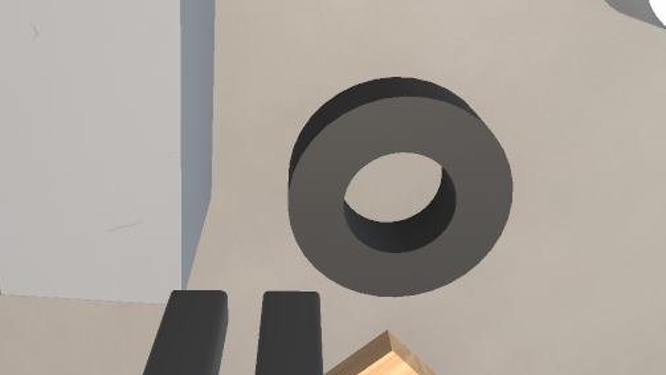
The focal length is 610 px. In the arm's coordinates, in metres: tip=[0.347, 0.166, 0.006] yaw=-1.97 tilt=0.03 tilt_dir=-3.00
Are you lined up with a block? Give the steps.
Block: at (88, 73)
Where the gripper would land: (264, 147)
Gap right in the image ≈ -0.031 m
Gap up in the image ≈ 0.038 m
Image right, in the arm's axes = (cos(yaw), sin(yaw)) = (cos(-1.97), sin(-1.97)) = (-0.389, -0.921)
Image up, in the arm's axes = (-sin(yaw), cos(yaw)) = (0.921, -0.389)
Move = gap right * image right + gap up * image up = -0.031 * (-0.389, -0.921) + 0.038 * (0.921, -0.389) = (0.047, 0.014) m
Target = tip + move = (0.347, 0.166) + (0.047, 0.014) = (0.394, 0.180) m
Length of the move = sqrt(0.047^2 + 0.014^2) = 0.049 m
Lined up (within 0.02 m)? 0.049 >= 0.02, so no
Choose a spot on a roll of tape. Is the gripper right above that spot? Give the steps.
Roll of tape: at (415, 239)
Where the gripper would land: (264, 147)
Gap right in the image ≈ 0.045 m
Gap up in the image ≈ -0.024 m
Image right, in the arm's axes = (cos(yaw), sin(yaw)) = (cos(-1.97), sin(-1.97)) = (-0.389, -0.921)
Image up, in the arm's axes = (-sin(yaw), cos(yaw)) = (0.921, -0.389)
Move = gap right * image right + gap up * image up = 0.045 * (-0.389, -0.921) + (-0.024) * (0.921, -0.389) = (-0.040, -0.032) m
Target = tip + move = (0.347, 0.166) + (-0.040, -0.032) = (0.307, 0.134) m
Length of the move = sqrt((-0.040)^2 + (-0.032)^2) = 0.051 m
Lined up (within 0.02 m)? 0.051 >= 0.02, so no
